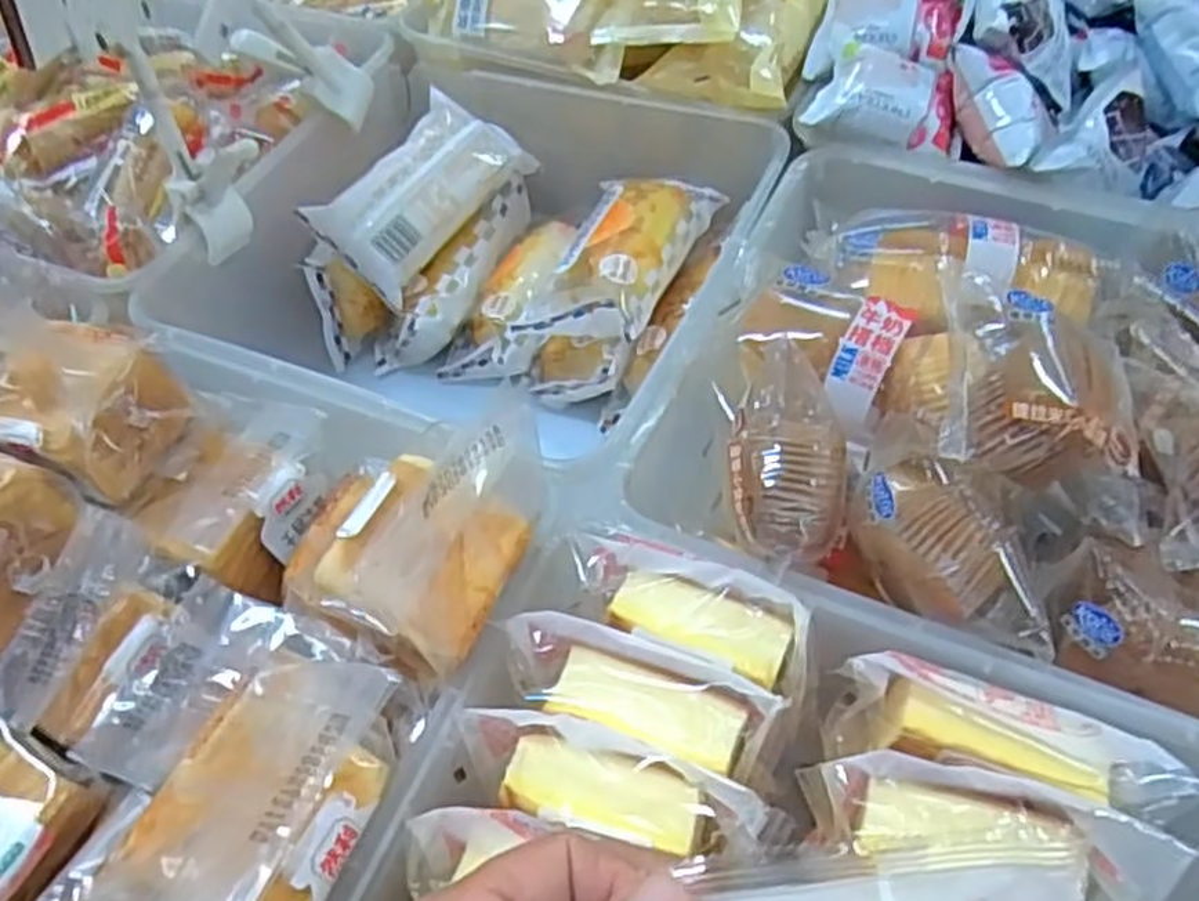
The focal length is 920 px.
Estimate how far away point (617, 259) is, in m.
0.511
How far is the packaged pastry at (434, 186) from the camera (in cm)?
55.5
